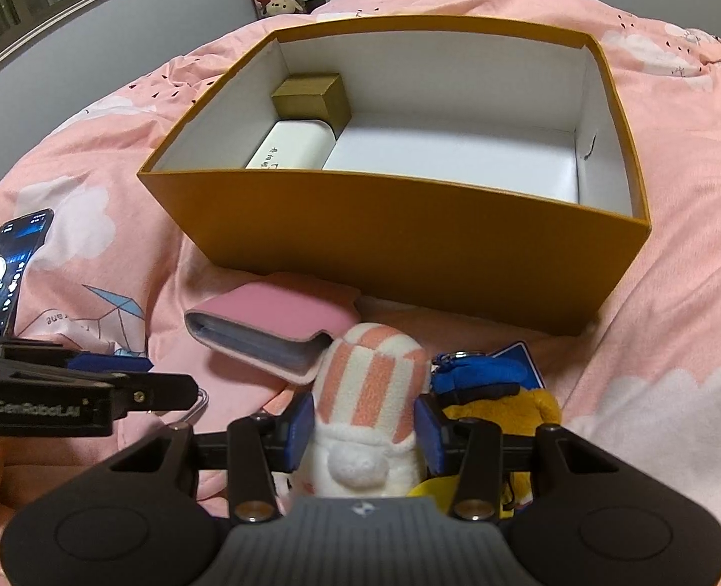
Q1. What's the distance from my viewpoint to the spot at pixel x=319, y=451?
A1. 13.7 cm

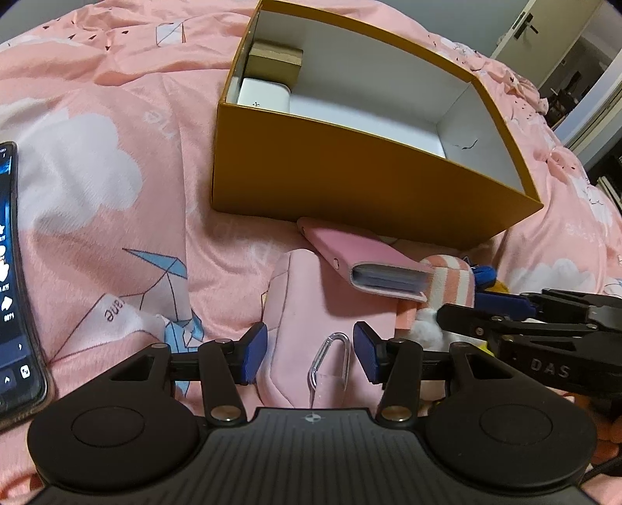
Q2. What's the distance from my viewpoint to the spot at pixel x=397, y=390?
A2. 7.0 cm

